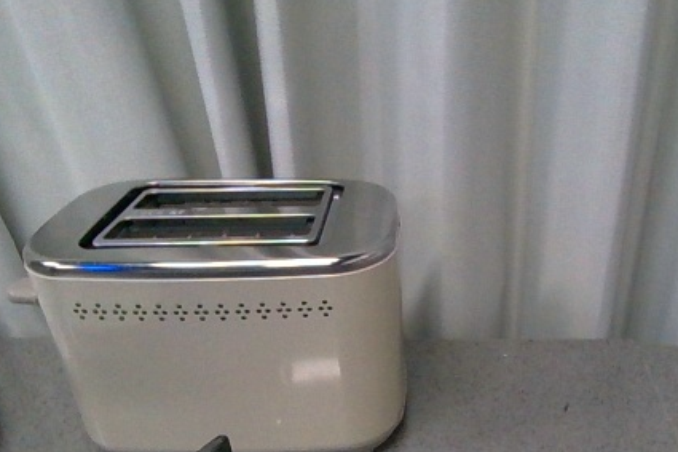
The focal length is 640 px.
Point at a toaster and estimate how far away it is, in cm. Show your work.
Pixel: (214, 307)
Edge pixels: (50, 328), (399, 313)
Size in the image = √((399 − 50)² + (328 − 313)²) = 349 px
Actual size ≈ 23.5 cm
Depth = focal length × actual size ÷ size in the image = 640 × 23.5 ÷ 349 = 43.1 cm
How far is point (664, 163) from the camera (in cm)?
58.7
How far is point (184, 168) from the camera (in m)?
0.58
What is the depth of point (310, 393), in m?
0.45
